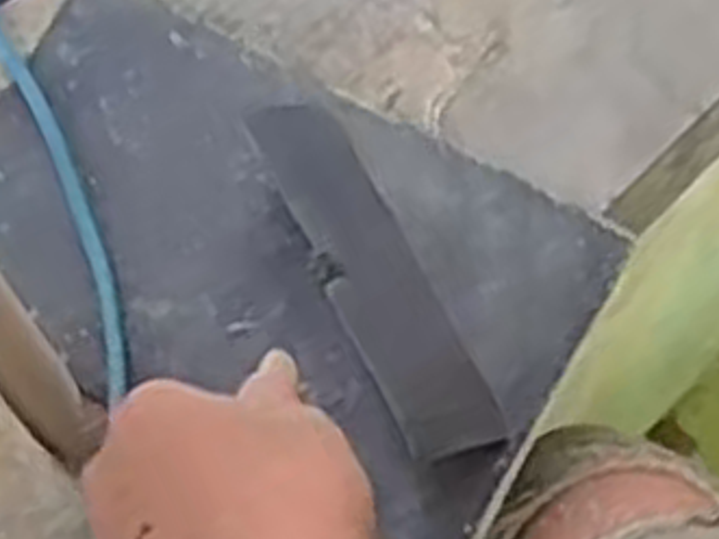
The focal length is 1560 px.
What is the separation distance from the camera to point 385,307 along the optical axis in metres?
0.520

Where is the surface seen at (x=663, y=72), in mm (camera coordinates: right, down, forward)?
(113, -73, 578)

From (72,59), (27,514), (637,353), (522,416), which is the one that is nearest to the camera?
(27,514)

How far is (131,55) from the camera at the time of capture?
0.572 meters

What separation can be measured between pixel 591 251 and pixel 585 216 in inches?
0.59

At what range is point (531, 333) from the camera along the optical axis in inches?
20.85

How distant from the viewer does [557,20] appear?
1.921ft

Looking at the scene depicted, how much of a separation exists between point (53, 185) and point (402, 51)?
0.453ft

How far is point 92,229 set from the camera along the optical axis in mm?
552

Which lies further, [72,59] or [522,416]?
[72,59]

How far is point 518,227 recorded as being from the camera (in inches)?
21.42

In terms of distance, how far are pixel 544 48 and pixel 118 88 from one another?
15.8cm

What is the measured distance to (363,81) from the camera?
0.576 metres

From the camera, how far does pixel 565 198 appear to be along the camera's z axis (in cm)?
55.2

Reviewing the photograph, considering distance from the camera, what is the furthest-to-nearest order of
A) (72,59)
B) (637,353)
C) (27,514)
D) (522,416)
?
(637,353) → (72,59) → (522,416) → (27,514)

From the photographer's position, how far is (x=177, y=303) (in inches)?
21.21

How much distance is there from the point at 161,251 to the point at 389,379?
98 mm

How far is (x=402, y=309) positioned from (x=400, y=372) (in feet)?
0.075

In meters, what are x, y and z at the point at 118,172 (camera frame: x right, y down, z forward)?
(-0.086, -0.035, 0.559)

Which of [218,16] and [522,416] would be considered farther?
[218,16]

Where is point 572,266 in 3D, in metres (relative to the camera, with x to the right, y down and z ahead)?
(0.074, -0.001, 0.536)

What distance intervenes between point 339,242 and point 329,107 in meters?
0.061
